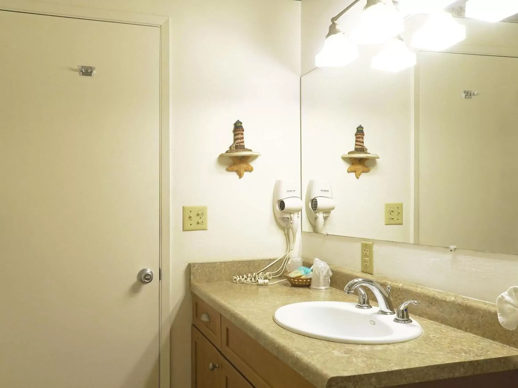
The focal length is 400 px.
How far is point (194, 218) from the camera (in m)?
1.873
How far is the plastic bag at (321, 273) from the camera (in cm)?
172.0
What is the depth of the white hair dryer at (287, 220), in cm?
197.0
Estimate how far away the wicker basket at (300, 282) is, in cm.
173.8
